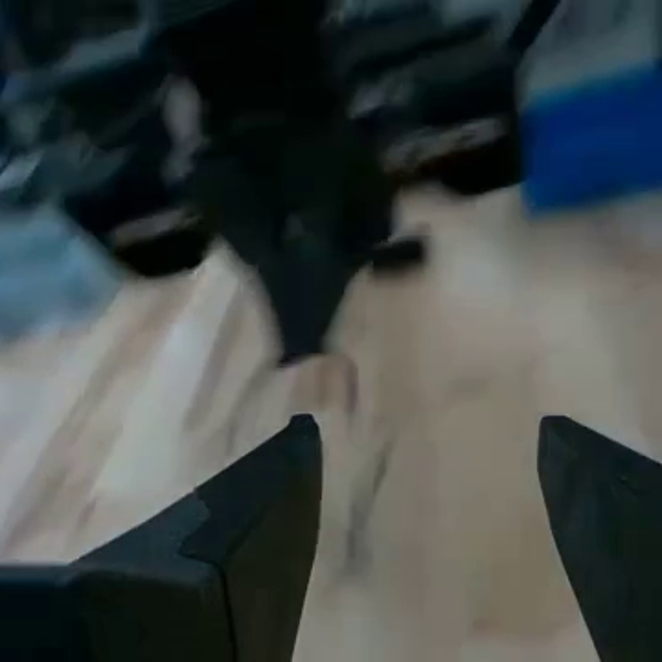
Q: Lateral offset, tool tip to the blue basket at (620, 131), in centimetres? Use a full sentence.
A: The left/right displacement of the blue basket at (620, 131) relative to the tool tip is 16.1 cm to the right.
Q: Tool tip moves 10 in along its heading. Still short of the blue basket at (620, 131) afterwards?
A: yes
